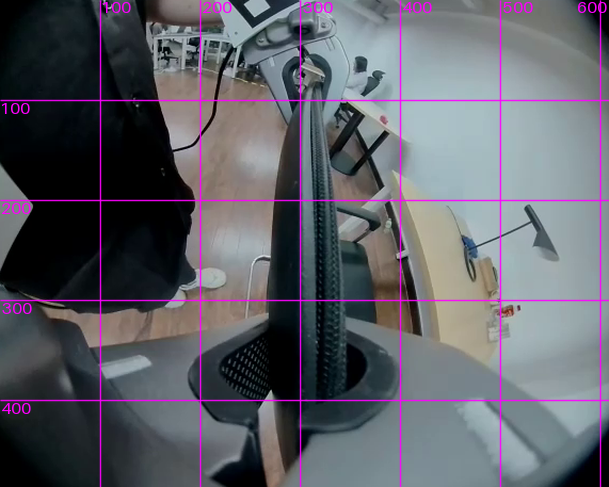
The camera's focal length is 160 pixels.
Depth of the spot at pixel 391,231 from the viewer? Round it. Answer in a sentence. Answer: In camera coordinates, the spot at pixel 391,231 has a depth of 1.77 meters.
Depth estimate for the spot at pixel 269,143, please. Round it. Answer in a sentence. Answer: The image puts the spot at pixel 269,143 at a depth of 1.52 meters.
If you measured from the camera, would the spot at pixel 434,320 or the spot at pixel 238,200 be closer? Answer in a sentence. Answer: Of the spot at pixel 434,320 and the spot at pixel 238,200, the lower depth value goes to the spot at pixel 434,320.
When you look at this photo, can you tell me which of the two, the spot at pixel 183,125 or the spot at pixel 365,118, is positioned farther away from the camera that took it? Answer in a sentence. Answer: Between the spot at pixel 183,125 and the spot at pixel 365,118, the object deeper in the scene is the spot at pixel 365,118.
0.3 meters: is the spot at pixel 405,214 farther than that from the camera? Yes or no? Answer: yes
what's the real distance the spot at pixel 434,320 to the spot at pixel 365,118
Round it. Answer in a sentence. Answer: Going straight from the spot at pixel 434,320 to the spot at pixel 365,118 covers 3.25 meters.
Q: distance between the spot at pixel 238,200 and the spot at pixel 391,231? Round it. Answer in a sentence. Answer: The direct distance between the spot at pixel 238,200 and the spot at pixel 391,231 works out to 1.67 meters.
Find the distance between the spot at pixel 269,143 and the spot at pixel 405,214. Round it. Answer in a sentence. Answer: Measured in 3D, the distance from the spot at pixel 269,143 to the spot at pixel 405,214 is 1.55 meters.
